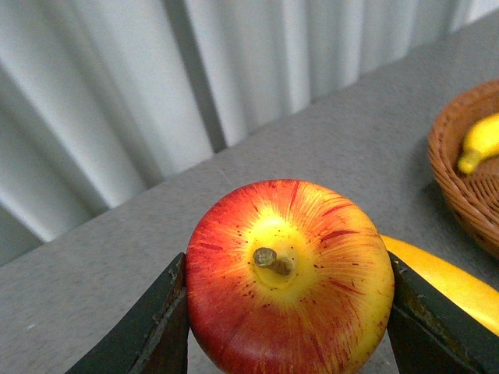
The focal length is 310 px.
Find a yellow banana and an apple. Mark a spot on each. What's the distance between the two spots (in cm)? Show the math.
Yellow banana: pixel (466, 291), depth: about 21.6 cm
Apple: pixel (290, 274), depth: about 8.4 cm
Offset across the image: about 14.9 cm
Depth offset = 21.6 - 8.4 = 13.2 cm
Straight-line distance = sqrt(offset across the image^2 + depth offset^2) = sqrt(14.9^2 + 13.2^2) = 19.9 cm
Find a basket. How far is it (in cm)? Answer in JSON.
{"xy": [472, 209], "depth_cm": 22.6}
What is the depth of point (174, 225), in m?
0.36
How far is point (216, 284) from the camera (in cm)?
8.4
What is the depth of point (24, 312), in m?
0.31
